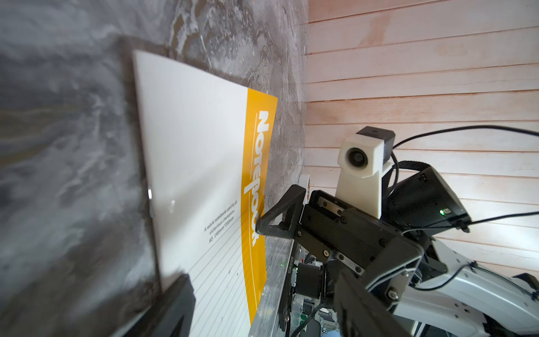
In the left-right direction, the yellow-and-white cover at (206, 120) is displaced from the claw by three centimetres to the left.
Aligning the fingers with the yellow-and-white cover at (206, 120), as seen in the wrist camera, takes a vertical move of seven centimetres up.
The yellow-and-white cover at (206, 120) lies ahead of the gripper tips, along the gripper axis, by four centimetres.
